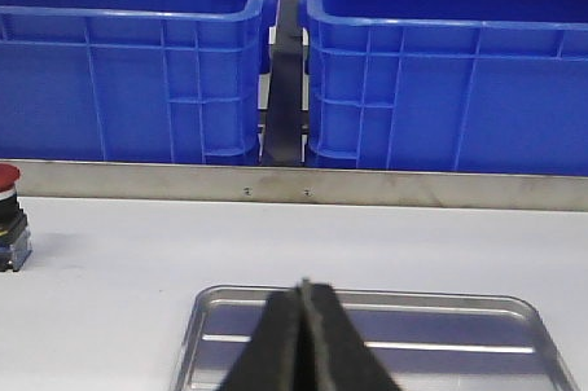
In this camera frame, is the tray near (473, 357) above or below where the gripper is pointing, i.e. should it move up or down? down
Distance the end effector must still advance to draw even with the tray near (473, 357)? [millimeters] 235
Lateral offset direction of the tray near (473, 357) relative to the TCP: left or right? right
